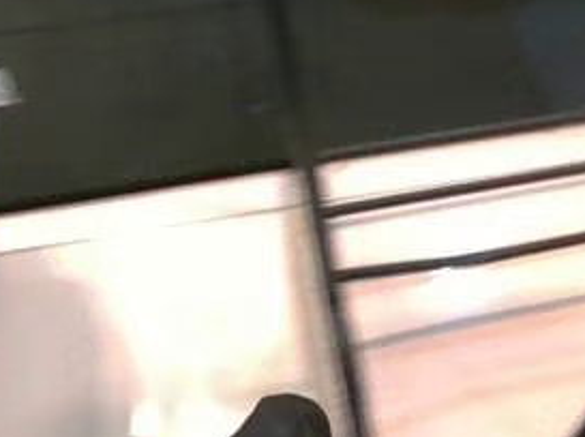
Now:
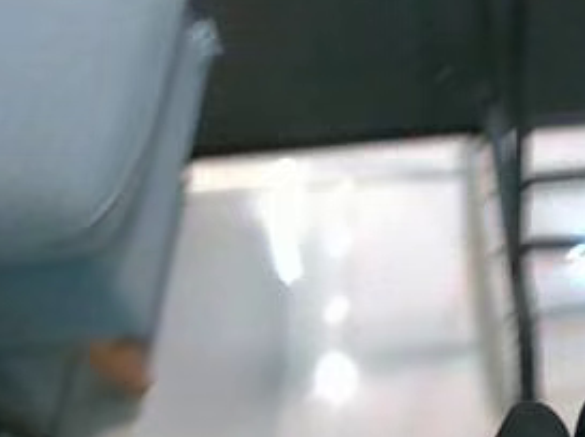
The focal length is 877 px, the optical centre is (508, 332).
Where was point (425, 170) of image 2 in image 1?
[243, 208]
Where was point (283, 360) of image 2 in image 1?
[95, 421]
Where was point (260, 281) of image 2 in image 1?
[65, 340]
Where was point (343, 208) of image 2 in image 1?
[157, 255]
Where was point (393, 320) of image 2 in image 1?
[214, 366]
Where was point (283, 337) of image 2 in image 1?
[96, 396]
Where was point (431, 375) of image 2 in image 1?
hidden
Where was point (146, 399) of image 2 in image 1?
out of view
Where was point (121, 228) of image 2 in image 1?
out of view
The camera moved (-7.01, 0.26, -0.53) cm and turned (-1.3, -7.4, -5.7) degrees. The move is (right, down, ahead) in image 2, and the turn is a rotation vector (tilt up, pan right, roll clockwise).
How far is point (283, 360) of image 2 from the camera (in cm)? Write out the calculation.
Match in image 1: (95, 421)
Lens distortion: small
Corrected for the turn = (95, 421) rotated by (1.3, 7.4, 5.7) degrees = (221, 363)
Parallax in x = 221 − 283 = -62 px
Pixels from centre = 221 − 508 = -287 px
Depth = (focal length × move right − pixels from centre × move ahead) / parallax = (877 × (-7.01) − (-287) × (-0.53)) / (-62) = (-6147.77 − 152.11) / (-62) = -6299.88 / (-62) = 101.6 cm
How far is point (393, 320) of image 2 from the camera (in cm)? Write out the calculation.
Match in image 1: (214, 366)
Lens distortion: small
Corrected for the turn = (214, 366) rotated by (1.3, 7.4, 5.7) degrees = (334, 322)
Parallax in x = 334 − 393 = -59 px
Pixels from centre = 334 − 508 = -174 px
Depth = (focal length × move right − pixels from centre × move ahead) / parallax = (877 × (-7.01) − (-174) × (-0.53)) / (-59) = (-6147.77 − 92.22) / (-59) = -6239.99 / (-59) = 105.8 cm
